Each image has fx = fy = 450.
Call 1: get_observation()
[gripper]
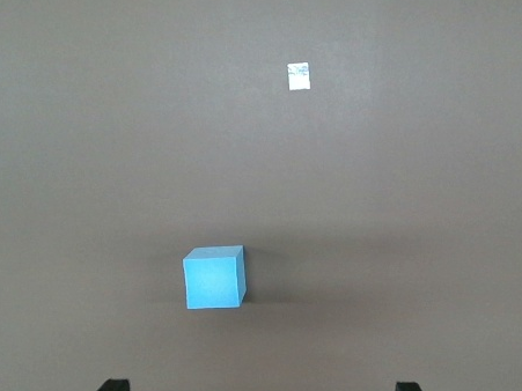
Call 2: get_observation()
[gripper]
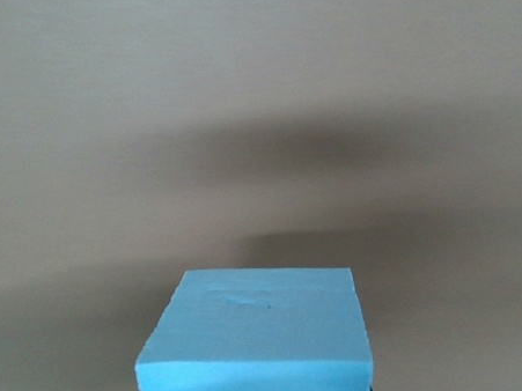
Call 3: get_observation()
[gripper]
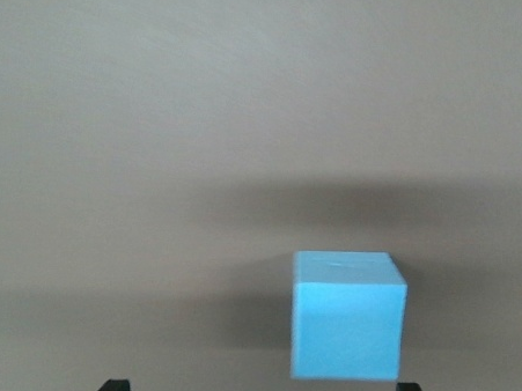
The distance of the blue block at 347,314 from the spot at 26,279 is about 0.234 m.
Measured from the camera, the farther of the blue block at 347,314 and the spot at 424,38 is the spot at 424,38.
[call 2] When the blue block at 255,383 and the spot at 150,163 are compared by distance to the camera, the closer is the blue block at 255,383.
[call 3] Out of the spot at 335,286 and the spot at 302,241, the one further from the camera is the spot at 302,241.
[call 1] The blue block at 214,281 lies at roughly 0.512 m from the camera.
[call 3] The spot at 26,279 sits 0.329 m from the camera.
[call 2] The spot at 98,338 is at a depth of 0.265 m.
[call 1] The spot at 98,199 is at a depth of 0.574 m.
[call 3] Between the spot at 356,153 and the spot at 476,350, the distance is 0.171 m.
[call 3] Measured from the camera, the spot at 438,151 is 0.289 m away.
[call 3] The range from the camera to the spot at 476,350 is 0.313 m.
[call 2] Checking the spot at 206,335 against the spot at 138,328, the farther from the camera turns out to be the spot at 138,328.
